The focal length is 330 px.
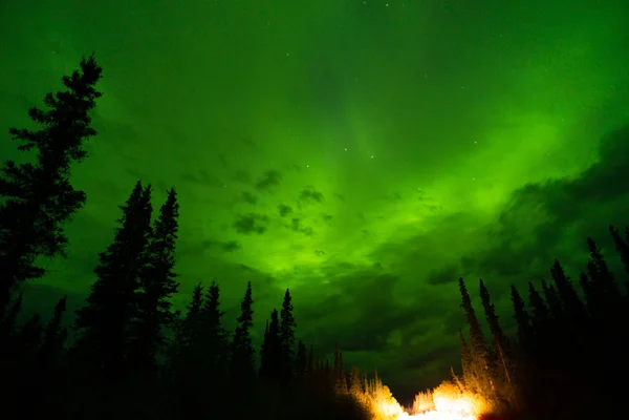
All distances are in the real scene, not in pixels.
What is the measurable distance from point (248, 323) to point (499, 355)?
4090cm

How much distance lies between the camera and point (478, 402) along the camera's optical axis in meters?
40.5

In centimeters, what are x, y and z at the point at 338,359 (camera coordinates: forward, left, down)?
(6419, -457, 2894)

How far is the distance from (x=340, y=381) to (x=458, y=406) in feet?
78.9

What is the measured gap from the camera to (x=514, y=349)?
62.1m

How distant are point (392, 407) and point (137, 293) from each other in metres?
54.3

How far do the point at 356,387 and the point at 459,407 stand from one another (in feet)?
69.8

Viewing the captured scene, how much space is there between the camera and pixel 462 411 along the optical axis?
169ft

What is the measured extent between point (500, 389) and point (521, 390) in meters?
8.21

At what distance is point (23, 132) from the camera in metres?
16.1

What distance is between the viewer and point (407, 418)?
216ft

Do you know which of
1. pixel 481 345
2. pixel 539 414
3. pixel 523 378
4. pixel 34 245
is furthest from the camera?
pixel 481 345

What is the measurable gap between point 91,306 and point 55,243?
9.15 metres

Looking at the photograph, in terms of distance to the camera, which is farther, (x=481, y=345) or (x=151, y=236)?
(x=481, y=345)

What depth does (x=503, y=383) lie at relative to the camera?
3809cm

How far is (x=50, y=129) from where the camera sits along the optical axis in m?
16.8

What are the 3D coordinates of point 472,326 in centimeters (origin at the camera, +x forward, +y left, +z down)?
(6619, -3151, 2314)

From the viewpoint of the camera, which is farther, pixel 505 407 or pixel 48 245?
pixel 505 407

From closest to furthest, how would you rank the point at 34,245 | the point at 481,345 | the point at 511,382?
the point at 34,245
the point at 511,382
the point at 481,345

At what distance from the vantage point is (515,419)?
28.5 metres

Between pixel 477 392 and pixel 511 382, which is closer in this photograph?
pixel 511 382

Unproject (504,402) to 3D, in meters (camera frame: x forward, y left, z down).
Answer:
(32.62, -18.73, 18.94)

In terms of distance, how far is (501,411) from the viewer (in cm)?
3275
